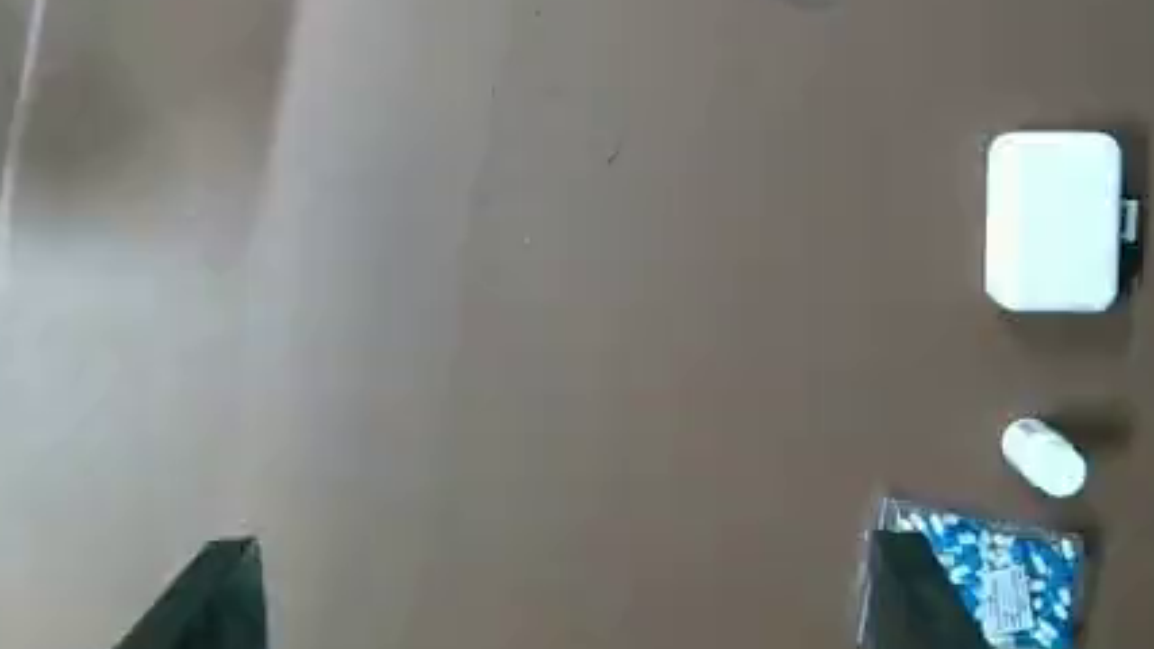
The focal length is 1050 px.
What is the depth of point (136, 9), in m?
0.656
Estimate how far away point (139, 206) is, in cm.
66.3
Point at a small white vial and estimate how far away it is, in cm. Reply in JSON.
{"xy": [1036, 450], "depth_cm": 62.8}
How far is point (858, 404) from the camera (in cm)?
66.5
